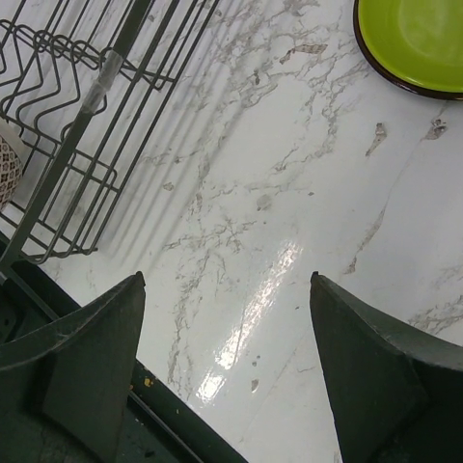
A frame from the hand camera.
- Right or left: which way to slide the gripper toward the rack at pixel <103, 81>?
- left
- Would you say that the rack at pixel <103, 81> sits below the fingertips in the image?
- no
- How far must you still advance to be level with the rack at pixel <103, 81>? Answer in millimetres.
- approx. 146 millimetres
